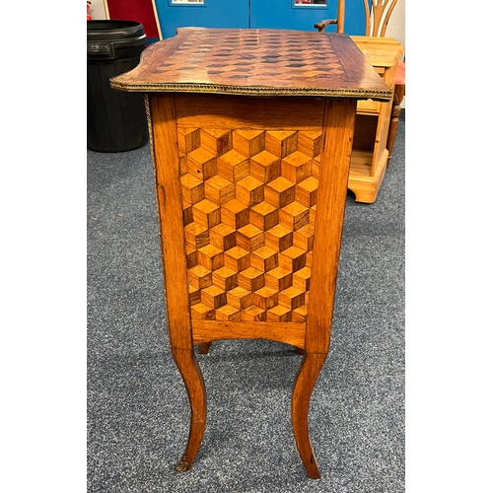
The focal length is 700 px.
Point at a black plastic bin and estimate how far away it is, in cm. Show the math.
Location: (108, 103)
Edges: (112, 21), (115, 151)
Size in the image = √((115 − 112)² + (151 − 21)²) = 130 px
Actual size ≈ 59.0 cm
Distance from the camera = focal length × actual size / size in the image = 700 × 59.0 / 130 = 317.7 cm
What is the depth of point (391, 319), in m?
2.050
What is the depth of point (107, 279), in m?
2.243
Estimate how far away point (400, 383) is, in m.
1.820
